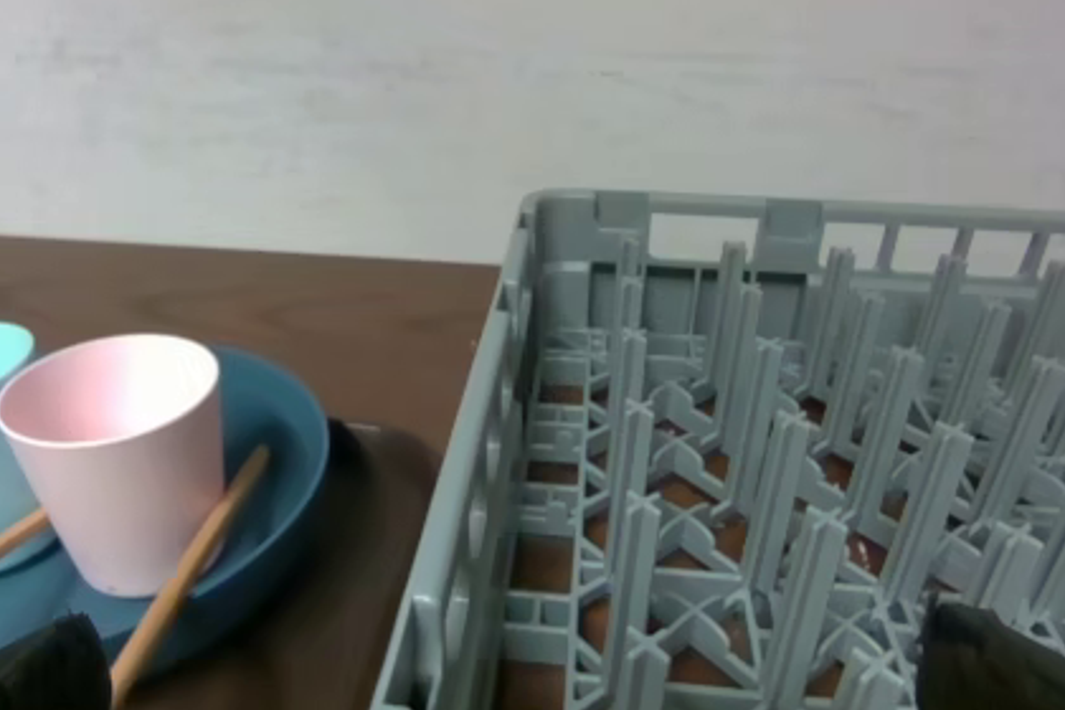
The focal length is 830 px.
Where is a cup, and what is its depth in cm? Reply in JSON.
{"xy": [110, 409], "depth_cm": 32.3}
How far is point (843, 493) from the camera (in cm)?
38.3
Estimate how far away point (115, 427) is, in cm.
32.4
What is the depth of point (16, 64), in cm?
60.1
